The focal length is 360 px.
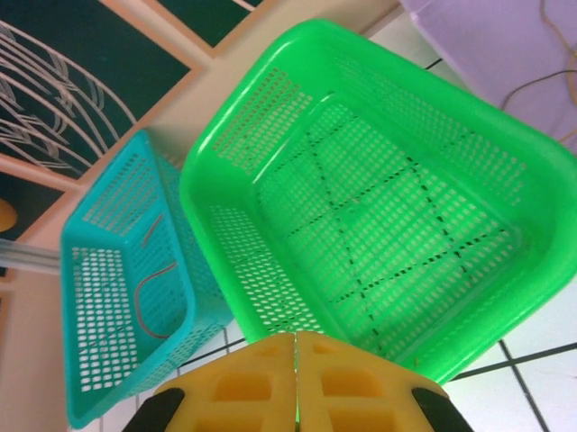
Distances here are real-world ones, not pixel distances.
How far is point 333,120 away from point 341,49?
10.4cm

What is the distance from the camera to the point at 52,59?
0.43m

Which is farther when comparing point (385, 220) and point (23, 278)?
point (23, 278)

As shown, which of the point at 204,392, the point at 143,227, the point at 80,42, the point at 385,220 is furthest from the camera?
the point at 143,227

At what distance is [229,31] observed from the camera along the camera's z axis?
0.45 meters

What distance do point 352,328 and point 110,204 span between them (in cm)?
47.3

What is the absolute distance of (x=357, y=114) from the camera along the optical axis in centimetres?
42.9

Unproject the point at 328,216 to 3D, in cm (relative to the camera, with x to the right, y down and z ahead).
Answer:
(4.7, -0.4, 41.6)

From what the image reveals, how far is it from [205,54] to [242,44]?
0.172 feet

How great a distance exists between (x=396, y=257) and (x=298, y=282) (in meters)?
0.12

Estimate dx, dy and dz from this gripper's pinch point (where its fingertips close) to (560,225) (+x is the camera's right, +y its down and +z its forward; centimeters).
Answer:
(15.7, -3.1, 11.3)

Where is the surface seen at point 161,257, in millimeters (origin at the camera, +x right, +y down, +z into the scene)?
(-210, 64, 592)

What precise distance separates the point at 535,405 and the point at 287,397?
0.29 metres

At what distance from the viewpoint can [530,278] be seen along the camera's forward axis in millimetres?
207

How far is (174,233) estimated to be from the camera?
41.3 cm

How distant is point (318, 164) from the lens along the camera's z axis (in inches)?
17.58

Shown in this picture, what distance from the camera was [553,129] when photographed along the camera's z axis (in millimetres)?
301

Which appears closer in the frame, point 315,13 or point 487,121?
point 487,121

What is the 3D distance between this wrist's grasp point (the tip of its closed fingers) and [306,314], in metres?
0.29

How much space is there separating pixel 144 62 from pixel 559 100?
0.46 metres

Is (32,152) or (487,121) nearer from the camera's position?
(487,121)

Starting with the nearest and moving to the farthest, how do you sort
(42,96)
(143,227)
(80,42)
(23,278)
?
(80,42)
(42,96)
(143,227)
(23,278)

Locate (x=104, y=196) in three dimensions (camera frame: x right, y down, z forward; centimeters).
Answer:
(-31.3, -3.9, 60.1)

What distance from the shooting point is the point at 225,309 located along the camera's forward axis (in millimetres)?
431

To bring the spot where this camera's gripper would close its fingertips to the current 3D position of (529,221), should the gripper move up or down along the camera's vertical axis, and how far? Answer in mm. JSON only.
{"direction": "up", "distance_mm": 33}

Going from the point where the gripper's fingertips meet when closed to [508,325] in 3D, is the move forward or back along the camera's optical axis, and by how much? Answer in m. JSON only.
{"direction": "forward", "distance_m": 0.112}

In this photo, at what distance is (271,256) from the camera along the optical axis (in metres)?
0.43
